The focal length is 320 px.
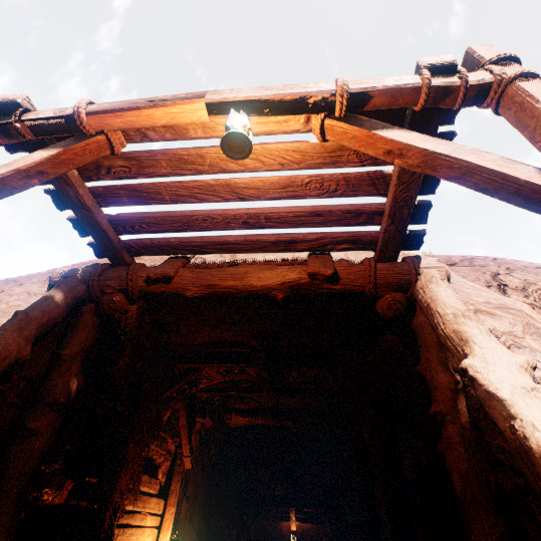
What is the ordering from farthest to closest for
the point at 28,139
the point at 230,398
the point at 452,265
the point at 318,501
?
the point at 318,501 > the point at 230,398 > the point at 452,265 > the point at 28,139

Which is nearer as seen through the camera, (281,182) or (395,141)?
(395,141)

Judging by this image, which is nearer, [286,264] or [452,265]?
[286,264]

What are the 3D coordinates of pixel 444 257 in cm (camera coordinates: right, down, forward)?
(389, -31, 720)

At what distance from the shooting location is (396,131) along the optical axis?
2.40 metres

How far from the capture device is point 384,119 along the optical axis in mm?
2961

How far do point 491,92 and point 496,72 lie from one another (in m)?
0.13

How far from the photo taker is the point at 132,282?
442 centimetres

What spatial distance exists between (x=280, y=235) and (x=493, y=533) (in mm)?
3511

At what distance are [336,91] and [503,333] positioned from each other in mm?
2696

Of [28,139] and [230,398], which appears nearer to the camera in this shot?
[28,139]

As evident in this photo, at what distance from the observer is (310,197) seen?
372 cm

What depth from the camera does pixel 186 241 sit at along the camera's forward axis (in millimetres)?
4405

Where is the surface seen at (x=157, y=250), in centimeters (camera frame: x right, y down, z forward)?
(-162, -29, 457)

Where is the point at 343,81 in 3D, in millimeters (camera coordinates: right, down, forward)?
(577, -1491, 2482)

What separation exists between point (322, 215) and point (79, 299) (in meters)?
3.51

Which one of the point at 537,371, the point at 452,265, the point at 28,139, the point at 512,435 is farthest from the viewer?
the point at 452,265

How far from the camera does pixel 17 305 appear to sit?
4.30 meters

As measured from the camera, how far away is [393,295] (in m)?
4.08

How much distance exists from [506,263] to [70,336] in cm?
742

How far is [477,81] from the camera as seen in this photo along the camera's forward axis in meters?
2.36

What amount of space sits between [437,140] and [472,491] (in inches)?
120

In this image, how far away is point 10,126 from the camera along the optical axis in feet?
9.39
